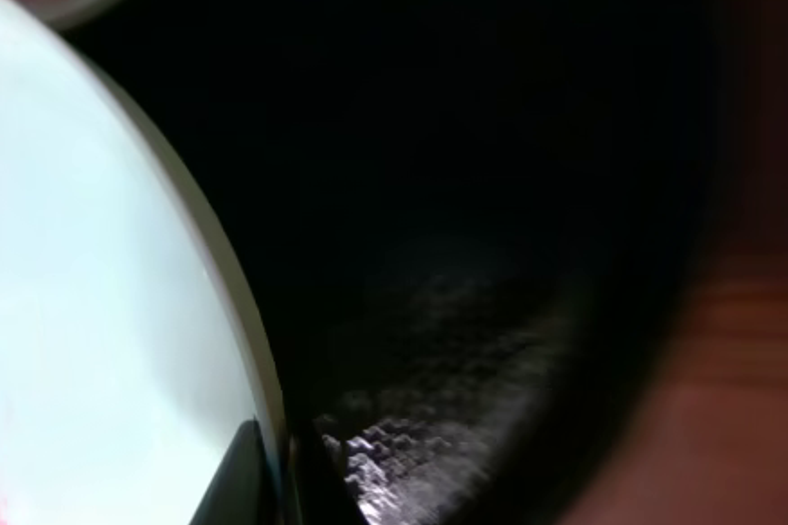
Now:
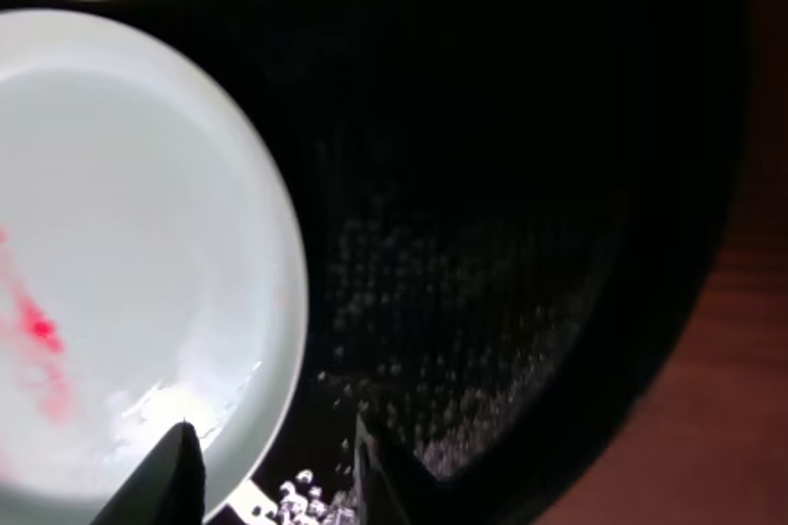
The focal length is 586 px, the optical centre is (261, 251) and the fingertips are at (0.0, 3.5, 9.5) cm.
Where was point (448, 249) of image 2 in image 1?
[414, 266]
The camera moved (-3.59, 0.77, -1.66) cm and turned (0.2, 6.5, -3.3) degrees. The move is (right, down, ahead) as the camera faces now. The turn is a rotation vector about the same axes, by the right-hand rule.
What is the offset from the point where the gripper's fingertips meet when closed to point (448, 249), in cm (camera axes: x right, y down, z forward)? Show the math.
Match in image 1: (414, 266)
Lens distortion: small
Corrected for the turn = (414, 266) rotated by (-0.2, -6.5, 3.3) degrees = (344, 274)
Disparity in x = 344 − 448 = -104 px
Pixels from centre = 344 − 261 = 83 px
Depth = (focal length × move right − pixels from centre × move ahead) ÷ disparity = (586 × (-3.59) − 83 × (-1.66)) ÷ (-104) = (-2103.74 − (-137.78)) ÷ (-104) = -1965.96 ÷ (-104) = 18.9 cm
Right of the camera = (x − centre x) × depth ÷ focal length = (448 − 261) × 18.9 ÷ 586 = 6.0 cm
Down from the camera = (y − centre y) × depth ÷ focal length = (249 − 251) × 18.9 ÷ 586 = -0.1 cm
Offset = (right, down, depth) − fingertips = (6.0, -0.1, 18.9) − (0.0, 3.5, 9.5) = (6.0, -3.6, 9.4) cm
Would the fingertips close on that exact spot? no
